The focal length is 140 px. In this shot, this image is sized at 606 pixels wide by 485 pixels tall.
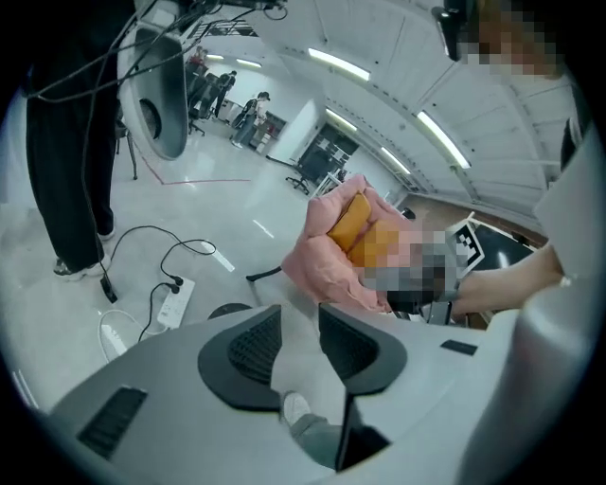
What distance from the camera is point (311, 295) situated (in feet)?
2.12

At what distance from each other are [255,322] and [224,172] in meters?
1.97

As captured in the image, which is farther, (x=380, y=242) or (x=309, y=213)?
(x=380, y=242)

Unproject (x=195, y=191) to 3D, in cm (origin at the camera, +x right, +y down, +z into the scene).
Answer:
(-88.1, -38.0, 99.9)

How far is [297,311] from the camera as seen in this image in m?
0.82

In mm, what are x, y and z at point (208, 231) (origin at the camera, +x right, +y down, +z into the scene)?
(-599, -36, 830)

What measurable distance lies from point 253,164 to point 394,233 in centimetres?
280.6

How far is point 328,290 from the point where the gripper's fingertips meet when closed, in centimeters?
50.7

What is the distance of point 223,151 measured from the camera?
2.21m

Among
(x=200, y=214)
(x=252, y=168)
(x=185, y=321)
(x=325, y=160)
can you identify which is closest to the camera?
(x=185, y=321)

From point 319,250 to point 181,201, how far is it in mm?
1026

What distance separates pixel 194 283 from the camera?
537 millimetres

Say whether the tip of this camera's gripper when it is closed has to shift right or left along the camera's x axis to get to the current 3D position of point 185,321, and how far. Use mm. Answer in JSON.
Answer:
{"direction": "left", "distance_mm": 467}

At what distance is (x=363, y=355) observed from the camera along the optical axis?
0.200 feet

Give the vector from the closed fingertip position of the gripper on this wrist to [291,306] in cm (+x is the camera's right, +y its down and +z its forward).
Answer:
(-6.8, 37.1, 70.5)

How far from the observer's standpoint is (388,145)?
11.506ft

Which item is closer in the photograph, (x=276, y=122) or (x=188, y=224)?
(x=188, y=224)

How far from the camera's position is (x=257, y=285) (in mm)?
783

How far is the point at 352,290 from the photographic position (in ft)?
1.79

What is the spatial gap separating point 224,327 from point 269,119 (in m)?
4.75

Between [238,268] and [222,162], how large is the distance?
5.903 ft

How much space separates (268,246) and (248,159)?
248.2 cm

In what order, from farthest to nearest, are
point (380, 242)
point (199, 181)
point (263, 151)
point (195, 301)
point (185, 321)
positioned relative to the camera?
point (263, 151) → point (199, 181) → point (380, 242) → point (195, 301) → point (185, 321)

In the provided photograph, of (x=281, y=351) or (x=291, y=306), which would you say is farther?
(x=291, y=306)

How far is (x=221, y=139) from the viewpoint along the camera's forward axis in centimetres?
271.5

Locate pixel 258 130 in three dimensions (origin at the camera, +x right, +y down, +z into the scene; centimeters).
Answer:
(-118.6, -302.9, 337.6)

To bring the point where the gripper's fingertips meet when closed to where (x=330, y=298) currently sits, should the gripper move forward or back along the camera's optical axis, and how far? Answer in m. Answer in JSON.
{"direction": "forward", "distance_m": 0.507}
